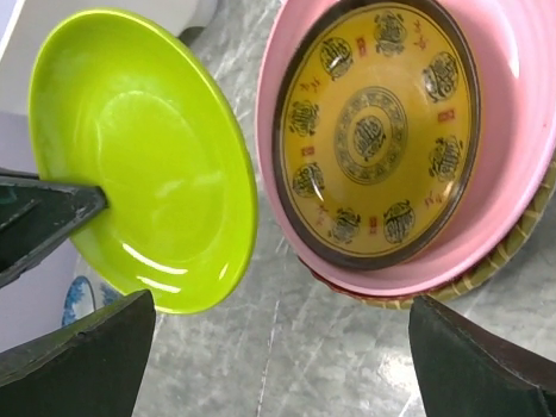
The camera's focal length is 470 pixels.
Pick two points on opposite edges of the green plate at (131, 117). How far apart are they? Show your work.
True size: about 14.6 cm
Edges: (72, 16), (215, 302)
Size in the image = sqrt((215 - 72)^2 + (302 - 16)^2) = 320 px
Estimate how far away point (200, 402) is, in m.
0.441
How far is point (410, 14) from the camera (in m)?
0.232
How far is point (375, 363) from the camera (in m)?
0.295
